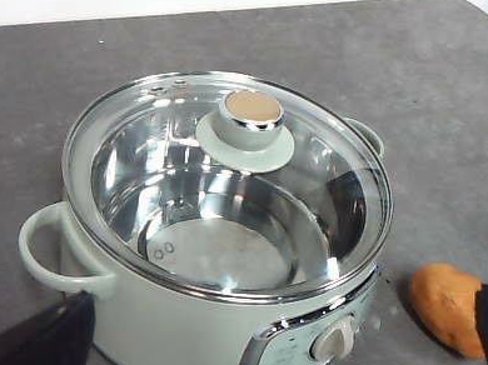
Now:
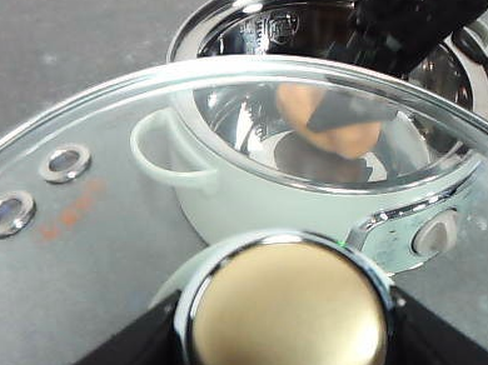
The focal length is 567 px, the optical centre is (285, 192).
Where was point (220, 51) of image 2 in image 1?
[122, 144]
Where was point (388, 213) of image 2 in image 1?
[289, 321]
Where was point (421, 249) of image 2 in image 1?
[319, 354]
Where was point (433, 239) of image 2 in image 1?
[331, 344]
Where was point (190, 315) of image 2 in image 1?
moved
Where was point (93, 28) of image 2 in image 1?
out of view
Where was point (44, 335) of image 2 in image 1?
out of view
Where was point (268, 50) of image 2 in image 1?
[170, 147]
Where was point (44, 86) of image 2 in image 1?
out of view
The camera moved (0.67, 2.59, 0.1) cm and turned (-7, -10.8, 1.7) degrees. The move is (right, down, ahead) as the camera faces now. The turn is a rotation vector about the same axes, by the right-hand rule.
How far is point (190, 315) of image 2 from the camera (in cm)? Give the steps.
Match in image 1: it moved, so can't triangulate
Depth by eye ≈ 11.0 cm
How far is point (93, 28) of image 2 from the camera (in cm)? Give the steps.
Match in image 1: out of view, so can't triangulate
Depth by eye ≈ 65.0 cm
